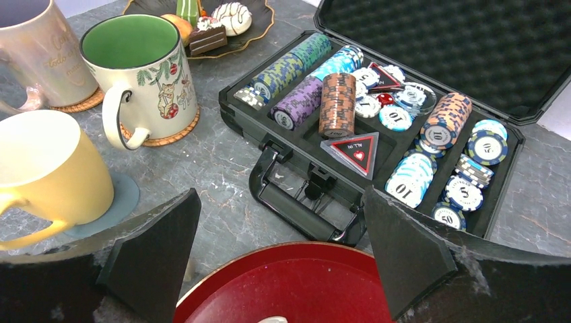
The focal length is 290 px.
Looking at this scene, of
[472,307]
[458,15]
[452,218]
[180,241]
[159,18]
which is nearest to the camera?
[472,307]

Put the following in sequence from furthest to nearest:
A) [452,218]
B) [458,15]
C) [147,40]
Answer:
[458,15], [147,40], [452,218]

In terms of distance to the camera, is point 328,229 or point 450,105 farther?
point 450,105

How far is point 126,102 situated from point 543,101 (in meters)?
0.480

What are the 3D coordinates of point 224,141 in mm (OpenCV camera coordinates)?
(-79, -27, 384)

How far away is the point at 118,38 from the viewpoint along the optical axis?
338 mm

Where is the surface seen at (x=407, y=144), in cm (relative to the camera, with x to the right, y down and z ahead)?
(14.1, -2.1, 33.1)

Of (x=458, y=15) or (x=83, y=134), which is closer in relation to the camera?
(x=83, y=134)

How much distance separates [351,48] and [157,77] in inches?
10.19

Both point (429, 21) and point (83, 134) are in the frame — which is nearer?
point (83, 134)

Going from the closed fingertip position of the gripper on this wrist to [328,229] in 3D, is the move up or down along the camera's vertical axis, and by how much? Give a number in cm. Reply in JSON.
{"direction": "down", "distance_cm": 5.2}

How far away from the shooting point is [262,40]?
0.515 m

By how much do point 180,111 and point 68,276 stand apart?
0.320 meters

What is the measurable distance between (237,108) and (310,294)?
0.722ft

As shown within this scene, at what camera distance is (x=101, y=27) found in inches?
12.59

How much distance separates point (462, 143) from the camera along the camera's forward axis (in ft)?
1.111

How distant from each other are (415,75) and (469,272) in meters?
0.393

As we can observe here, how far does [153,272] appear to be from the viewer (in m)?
0.097

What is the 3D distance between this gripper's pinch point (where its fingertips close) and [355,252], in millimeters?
169

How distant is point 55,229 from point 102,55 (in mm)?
188

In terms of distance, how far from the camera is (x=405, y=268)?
100mm

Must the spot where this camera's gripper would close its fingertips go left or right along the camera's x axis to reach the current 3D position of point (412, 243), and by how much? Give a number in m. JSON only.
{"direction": "right", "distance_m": 0.043}

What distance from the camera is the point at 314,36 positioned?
419 millimetres

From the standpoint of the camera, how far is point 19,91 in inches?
16.19

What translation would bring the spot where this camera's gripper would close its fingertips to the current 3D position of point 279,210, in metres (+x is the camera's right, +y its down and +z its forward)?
(-0.004, 0.035, 0.165)

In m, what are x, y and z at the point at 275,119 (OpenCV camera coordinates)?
(-0.010, -0.052, 0.355)

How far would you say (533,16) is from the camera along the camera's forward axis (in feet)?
1.138
